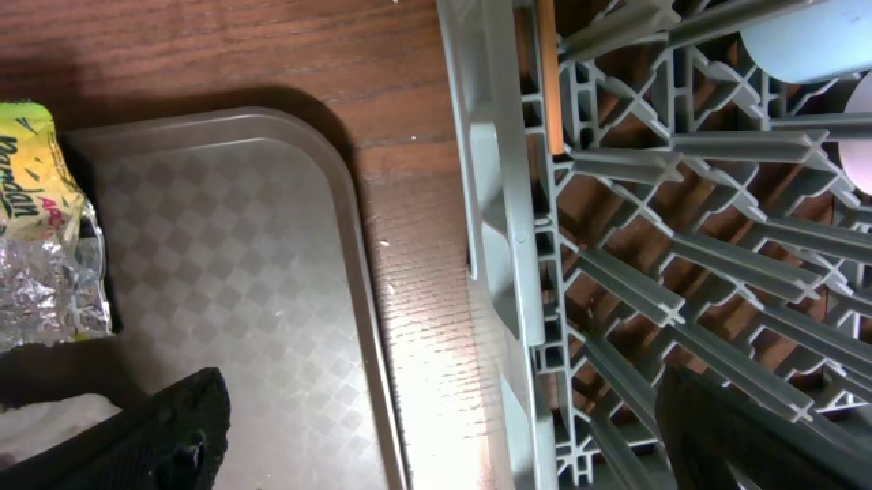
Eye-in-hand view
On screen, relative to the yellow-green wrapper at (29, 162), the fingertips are lower.
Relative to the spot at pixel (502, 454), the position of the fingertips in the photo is higher.
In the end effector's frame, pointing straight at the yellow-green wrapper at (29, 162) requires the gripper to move up.
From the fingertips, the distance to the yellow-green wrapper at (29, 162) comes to 22.4 centimeters.
